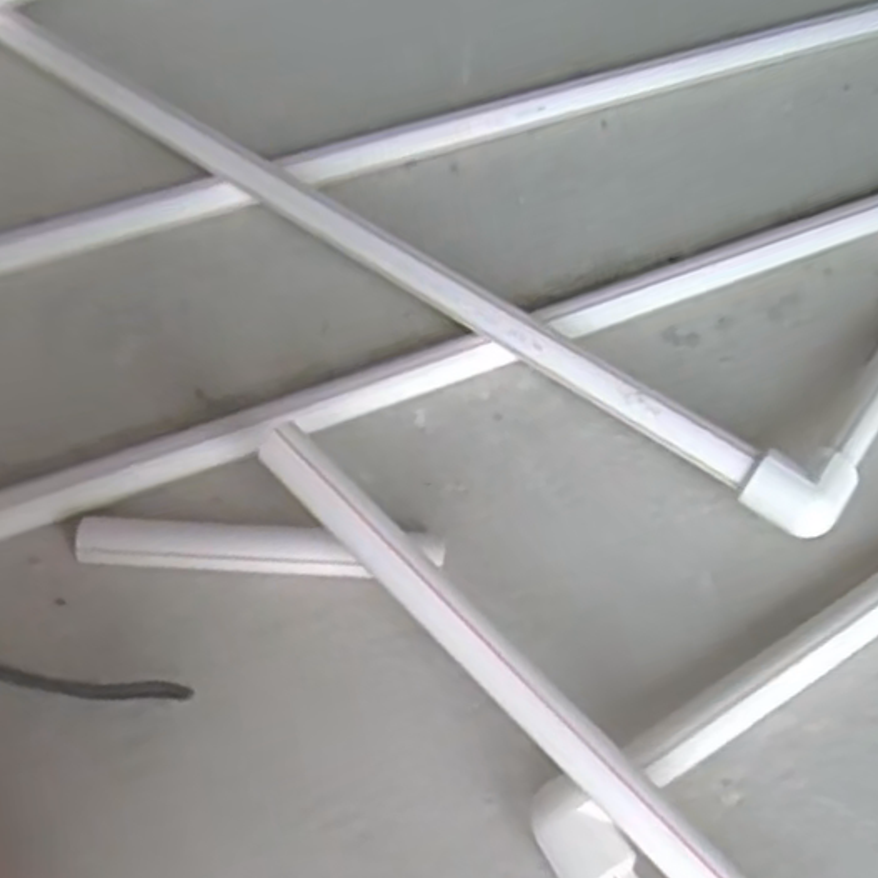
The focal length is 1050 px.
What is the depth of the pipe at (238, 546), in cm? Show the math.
Edge pixels: (74, 539), (443, 558)
Actual size ≈ 19.8 cm
Size in the image = √((443 - 74)² + (558 - 539)²) = 369 px
Depth = focal length × actual size / size in the image = 1050 × 19.8 / 369 = 56.3 cm
